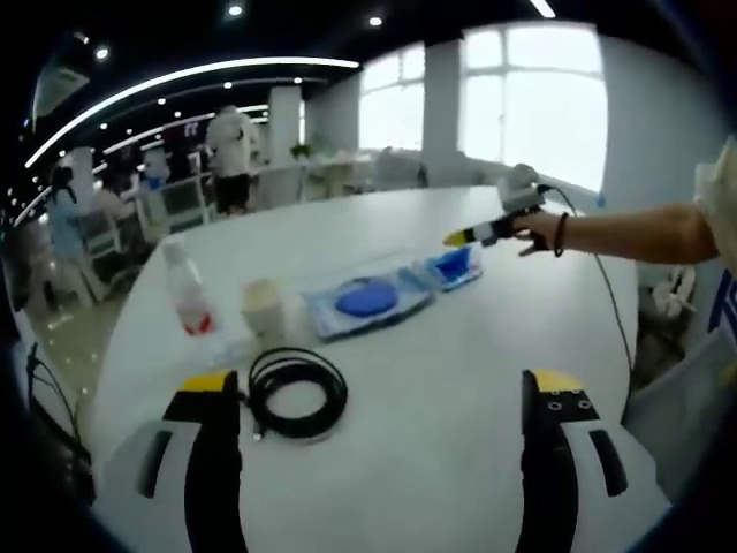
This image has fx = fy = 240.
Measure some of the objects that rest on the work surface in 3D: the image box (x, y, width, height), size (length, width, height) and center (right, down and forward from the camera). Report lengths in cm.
coiled black cable: [242, 348, 106, 91]; [12.4, 11.8, 1.9]; [-8.4, 12.5, 24.9] cm

